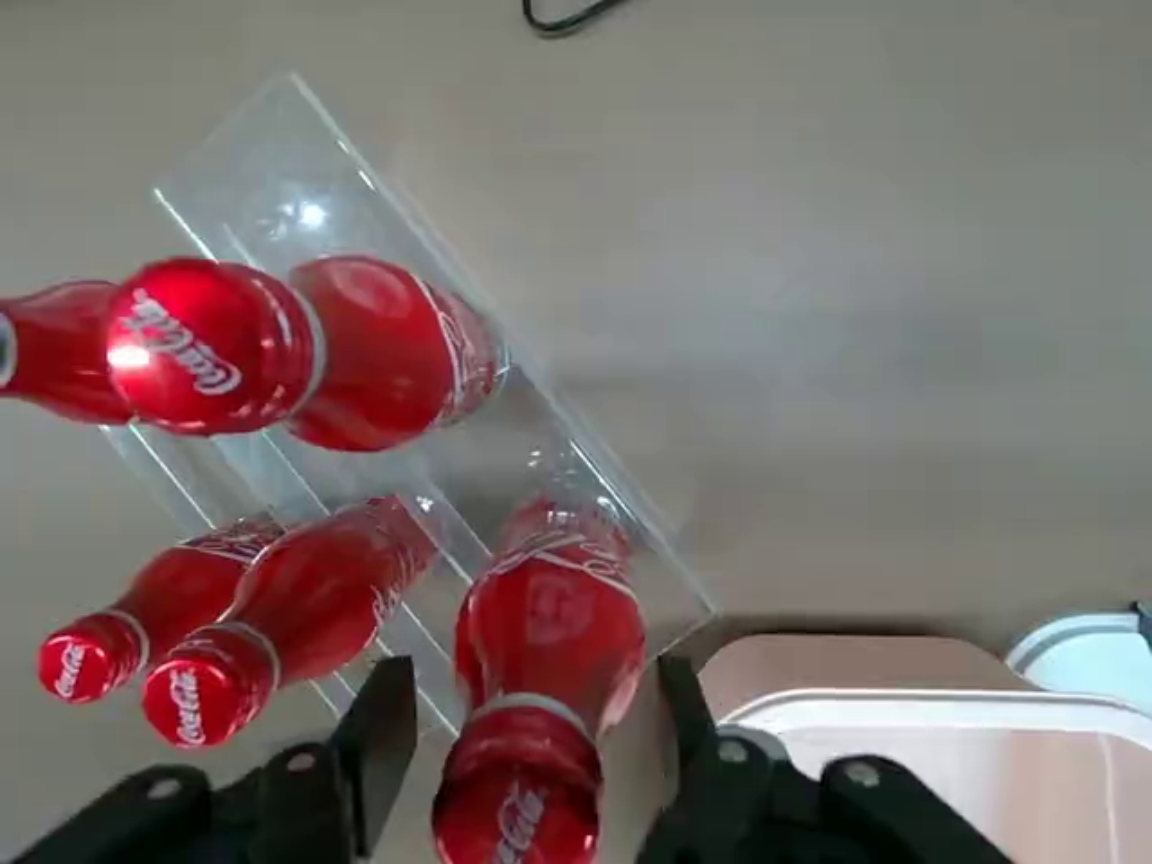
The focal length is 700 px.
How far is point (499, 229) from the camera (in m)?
0.426
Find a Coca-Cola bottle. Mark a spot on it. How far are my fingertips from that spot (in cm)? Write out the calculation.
Where the fingertips would meet: pixel (540, 679), depth ≈ 15.6 cm
Coca-Cola bottle: pixel (535, 674), depth ≈ 14.1 cm
Forward = object depth - fingertip depth = 14.1 - 15.6 = -1.5 cm
Right of the fingertips ≈ 0.0 cm
Down from the fingertips ≈ -0.6 cm
Distance = √(forward² + right² + down²) = √((-1.5)² + 0.0² + (-0.6)²) = 1.6 cm
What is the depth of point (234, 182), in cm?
42.9
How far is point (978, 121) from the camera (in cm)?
40.7
